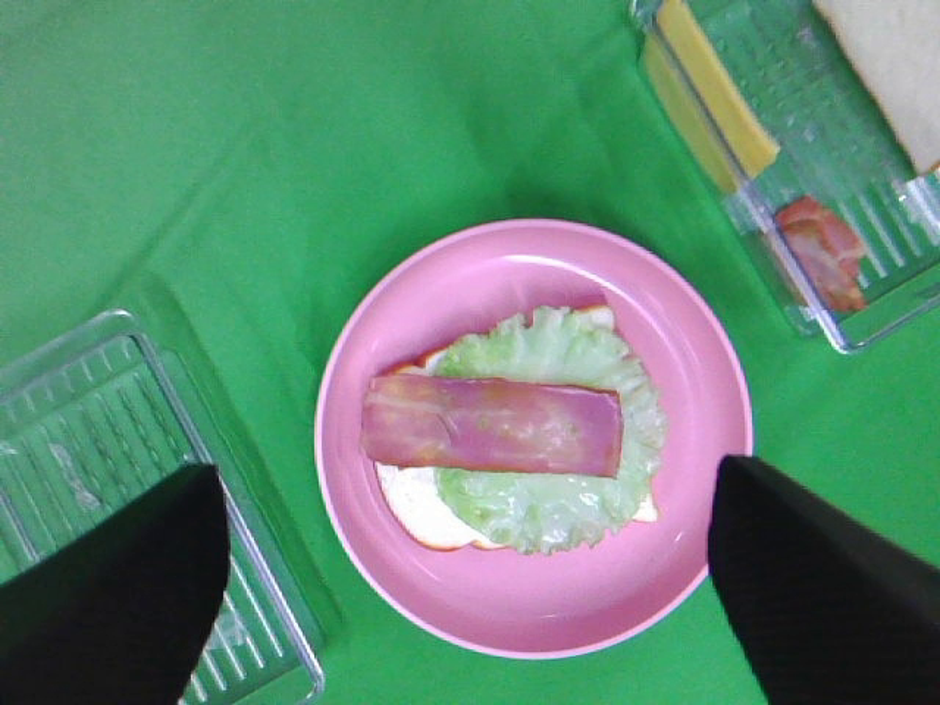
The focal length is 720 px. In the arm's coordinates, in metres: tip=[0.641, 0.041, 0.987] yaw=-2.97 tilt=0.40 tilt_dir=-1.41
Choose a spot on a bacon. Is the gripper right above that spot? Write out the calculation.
Bacon: at (492, 426)
Spot straight below the gripper: (453, 405)
Offset right in the image ≈ 0.020 m
Offset up in the image ≈ -0.009 m
Image right, in the arm's axes = (cos(yaw), sin(yaw)) = (cos(-2.97), sin(-2.97)) = (-0.985, -0.171)
Image up, in the arm's axes = (-sin(yaw), cos(yaw)) = (0.171, -0.985)
Move = offset right × image right + offset up × image up = 0.020 × (-0.985, -0.171) + (-0.009) × (0.171, -0.985) = (-0.021, 0.005) m
New position = tip + move = (0.641, 0.041) + (-0.021, 0.005) = (0.620, 0.046) m
Length of the move = √((-0.021)² + 0.005²) = 0.022 m
Lined up (within 0.02 m)? 0.022 ≥ 0.02, so no
